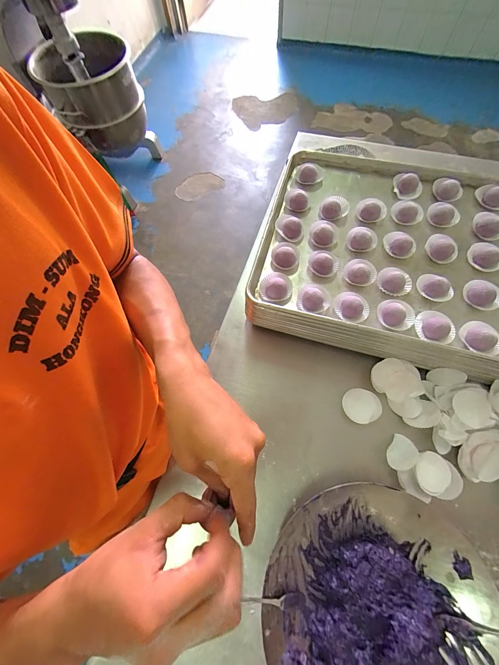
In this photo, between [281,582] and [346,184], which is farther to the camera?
[346,184]

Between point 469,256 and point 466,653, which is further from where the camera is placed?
point 469,256

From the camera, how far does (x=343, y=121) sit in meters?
2.057

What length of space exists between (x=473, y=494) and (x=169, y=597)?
0.530 m

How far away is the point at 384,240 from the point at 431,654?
24.36 inches

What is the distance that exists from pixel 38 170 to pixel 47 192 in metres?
0.014

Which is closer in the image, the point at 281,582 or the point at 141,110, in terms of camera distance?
the point at 281,582

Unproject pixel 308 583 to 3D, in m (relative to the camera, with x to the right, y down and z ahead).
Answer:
(0.090, 0.377, 0.393)

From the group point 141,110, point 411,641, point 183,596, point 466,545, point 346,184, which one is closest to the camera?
point 183,596

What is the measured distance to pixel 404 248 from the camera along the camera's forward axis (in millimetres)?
499

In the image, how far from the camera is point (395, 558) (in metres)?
0.379

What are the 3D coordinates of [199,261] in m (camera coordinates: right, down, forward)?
(-0.325, -0.461, 1.691)

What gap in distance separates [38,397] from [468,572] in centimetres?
57.6

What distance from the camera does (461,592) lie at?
1.207 feet

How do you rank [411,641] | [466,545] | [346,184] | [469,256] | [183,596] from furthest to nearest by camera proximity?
[346,184] > [469,256] > [466,545] > [411,641] > [183,596]

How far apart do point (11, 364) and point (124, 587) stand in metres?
0.160

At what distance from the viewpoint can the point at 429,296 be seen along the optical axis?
0.469 meters

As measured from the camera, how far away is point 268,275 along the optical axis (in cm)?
49.1

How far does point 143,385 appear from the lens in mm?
324

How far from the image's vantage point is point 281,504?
0.447 metres

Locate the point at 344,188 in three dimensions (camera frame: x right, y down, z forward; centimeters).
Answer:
(21.0, -31.8, 57.8)

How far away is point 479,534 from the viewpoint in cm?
42.4

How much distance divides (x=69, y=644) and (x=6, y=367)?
7.14 inches
